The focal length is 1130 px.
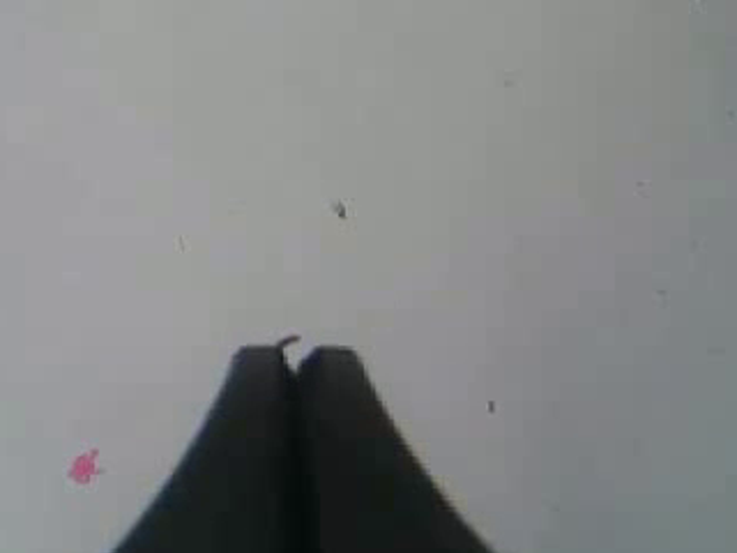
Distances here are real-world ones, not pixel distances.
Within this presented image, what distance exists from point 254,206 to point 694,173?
11.5 cm

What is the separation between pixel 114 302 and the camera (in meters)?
0.277

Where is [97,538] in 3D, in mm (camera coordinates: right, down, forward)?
(-61, 58, 262)

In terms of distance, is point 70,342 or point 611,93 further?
point 611,93

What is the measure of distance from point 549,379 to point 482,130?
0.217 ft

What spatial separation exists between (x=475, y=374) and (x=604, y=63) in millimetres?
94

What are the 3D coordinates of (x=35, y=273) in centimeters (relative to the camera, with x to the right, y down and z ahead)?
(-8.2, -0.1, 27.8)

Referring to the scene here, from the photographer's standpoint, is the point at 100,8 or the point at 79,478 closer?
the point at 79,478

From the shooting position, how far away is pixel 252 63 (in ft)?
0.983

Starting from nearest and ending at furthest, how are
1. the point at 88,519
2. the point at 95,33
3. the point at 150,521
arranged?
1. the point at 150,521
2. the point at 88,519
3. the point at 95,33

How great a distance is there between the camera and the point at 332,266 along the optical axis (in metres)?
0.285

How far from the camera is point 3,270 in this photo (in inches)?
10.91

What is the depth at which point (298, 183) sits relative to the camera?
0.955 feet

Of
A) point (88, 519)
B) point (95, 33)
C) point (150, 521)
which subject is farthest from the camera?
point (95, 33)

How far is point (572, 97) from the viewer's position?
30.5 cm

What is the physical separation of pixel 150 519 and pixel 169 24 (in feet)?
0.770

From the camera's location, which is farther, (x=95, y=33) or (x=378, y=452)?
(x=95, y=33)

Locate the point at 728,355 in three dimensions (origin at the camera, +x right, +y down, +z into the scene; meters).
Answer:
(0.087, 0.018, 0.289)

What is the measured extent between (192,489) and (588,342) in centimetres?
20.8

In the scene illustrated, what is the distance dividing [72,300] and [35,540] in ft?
0.180

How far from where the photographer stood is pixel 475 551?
0.084m

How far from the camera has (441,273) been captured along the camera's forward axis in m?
0.288

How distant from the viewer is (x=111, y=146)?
28.9 cm
